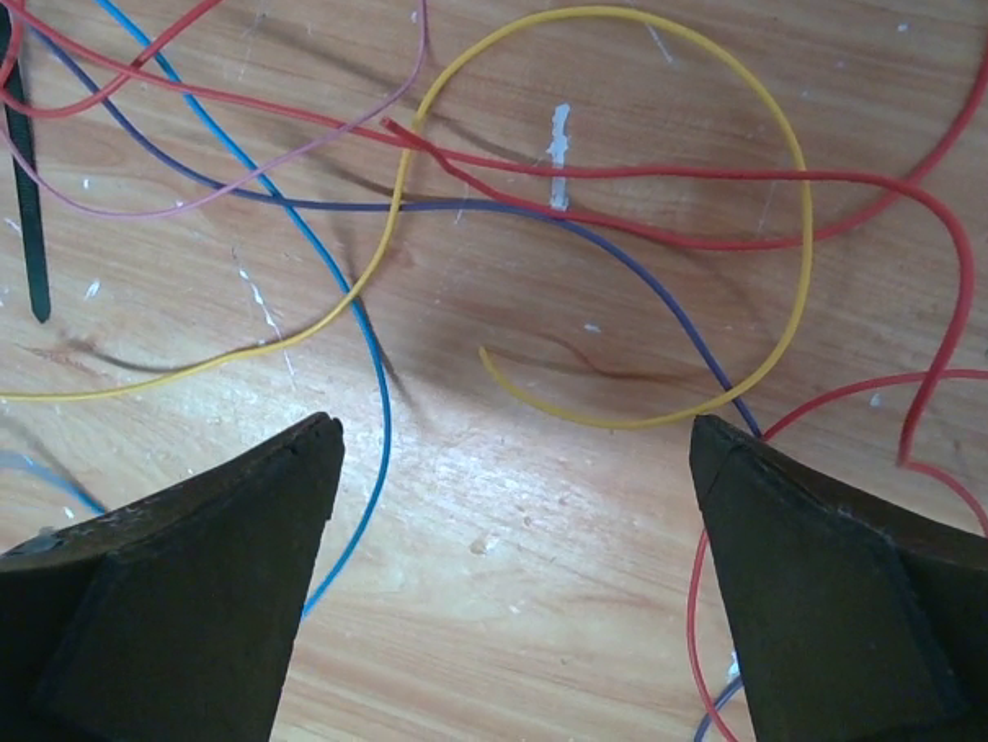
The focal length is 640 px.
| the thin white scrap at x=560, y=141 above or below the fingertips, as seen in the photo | above |
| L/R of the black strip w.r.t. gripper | left |
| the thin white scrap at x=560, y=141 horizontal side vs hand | right |
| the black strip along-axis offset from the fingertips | 5.3 centimetres |
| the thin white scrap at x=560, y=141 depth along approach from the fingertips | 5.2 centimetres |
